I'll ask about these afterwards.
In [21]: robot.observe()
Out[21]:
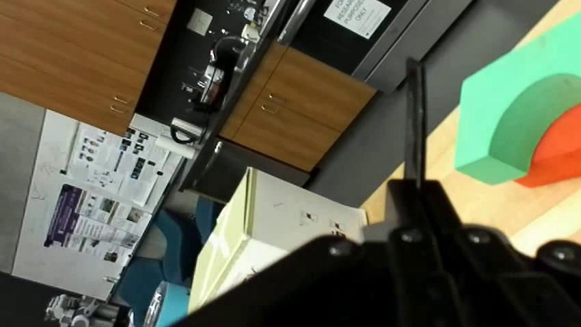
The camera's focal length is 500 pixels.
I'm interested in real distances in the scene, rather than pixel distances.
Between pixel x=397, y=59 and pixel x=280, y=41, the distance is 68 cm.
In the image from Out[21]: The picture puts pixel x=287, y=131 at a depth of 346 cm.
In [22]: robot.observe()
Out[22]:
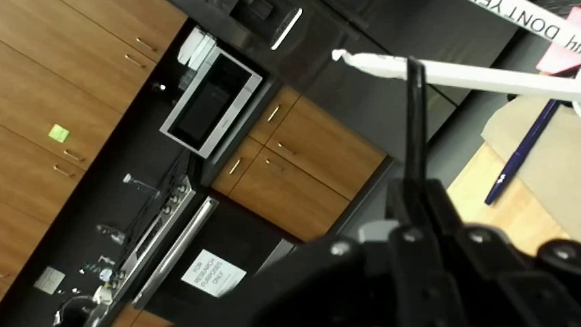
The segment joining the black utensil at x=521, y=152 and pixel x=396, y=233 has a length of 42 cm.
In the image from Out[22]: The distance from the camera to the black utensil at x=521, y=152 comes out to 49 cm.
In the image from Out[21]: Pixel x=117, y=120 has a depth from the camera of 366 cm.
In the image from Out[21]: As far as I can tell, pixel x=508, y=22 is 218 cm from the camera.
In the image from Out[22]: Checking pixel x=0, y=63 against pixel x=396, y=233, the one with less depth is pixel x=396, y=233.
